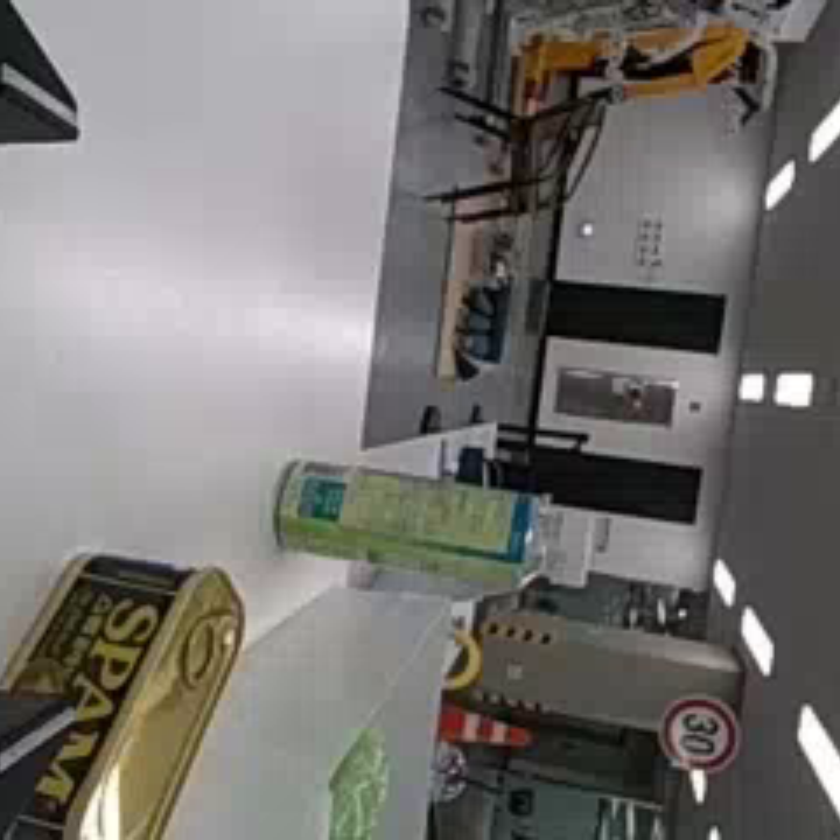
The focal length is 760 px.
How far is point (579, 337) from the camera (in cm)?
1047.1
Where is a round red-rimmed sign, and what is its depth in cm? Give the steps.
Location: (694, 733)
Endpoints: (659, 735), (740, 735)
Size in the image = 740 − 659 = 81 px
True size ≈ 46.2 cm
Distance from the camera = focal length × true size ÷ size in the image = 760 × 46.2 ÷ 81 = 433.5 cm
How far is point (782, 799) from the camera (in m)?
5.750
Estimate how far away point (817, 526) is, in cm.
590.8
